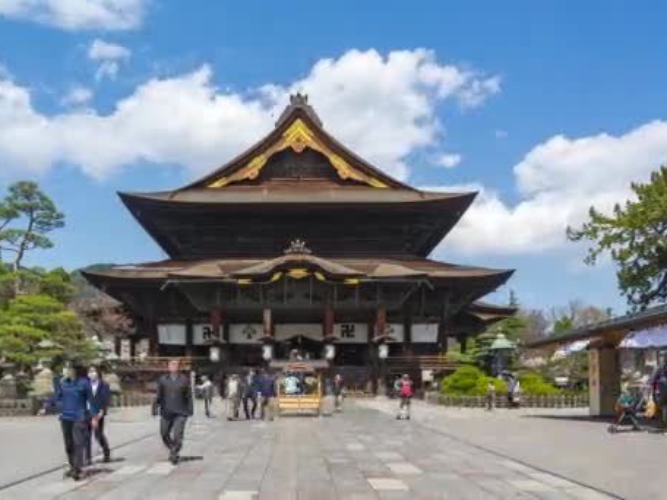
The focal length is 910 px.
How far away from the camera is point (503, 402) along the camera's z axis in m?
37.8

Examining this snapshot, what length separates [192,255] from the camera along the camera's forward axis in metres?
56.6

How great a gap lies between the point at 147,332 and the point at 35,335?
66.2ft

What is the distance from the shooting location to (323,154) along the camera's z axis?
56.5 metres

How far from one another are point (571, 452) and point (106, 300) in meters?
53.7

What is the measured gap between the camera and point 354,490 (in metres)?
12.1

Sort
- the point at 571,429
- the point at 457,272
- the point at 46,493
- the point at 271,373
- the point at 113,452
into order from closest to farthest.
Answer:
the point at 46,493 → the point at 113,452 → the point at 571,429 → the point at 271,373 → the point at 457,272

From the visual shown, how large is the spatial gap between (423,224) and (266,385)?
28.2 meters

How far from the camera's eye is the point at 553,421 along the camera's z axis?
27.4 metres

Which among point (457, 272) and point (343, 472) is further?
point (457, 272)

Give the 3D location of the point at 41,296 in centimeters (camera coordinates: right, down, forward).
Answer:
(-1254, 198, 3868)

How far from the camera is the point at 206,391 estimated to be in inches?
1294

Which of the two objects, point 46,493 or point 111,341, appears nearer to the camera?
point 46,493

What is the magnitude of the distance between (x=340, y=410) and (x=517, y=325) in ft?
128

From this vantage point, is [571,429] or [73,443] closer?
[73,443]

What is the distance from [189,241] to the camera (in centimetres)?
5612

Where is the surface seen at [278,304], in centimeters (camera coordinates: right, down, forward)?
(-297, 297, 4920)

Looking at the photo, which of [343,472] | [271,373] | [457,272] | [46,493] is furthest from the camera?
[457,272]

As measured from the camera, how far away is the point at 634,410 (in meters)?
22.5

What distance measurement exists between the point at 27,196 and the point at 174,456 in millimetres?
37370

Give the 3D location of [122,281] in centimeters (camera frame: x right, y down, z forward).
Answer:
(-1176, 175, 5026)

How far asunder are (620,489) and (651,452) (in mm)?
5025

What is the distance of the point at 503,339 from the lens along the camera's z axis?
154 ft
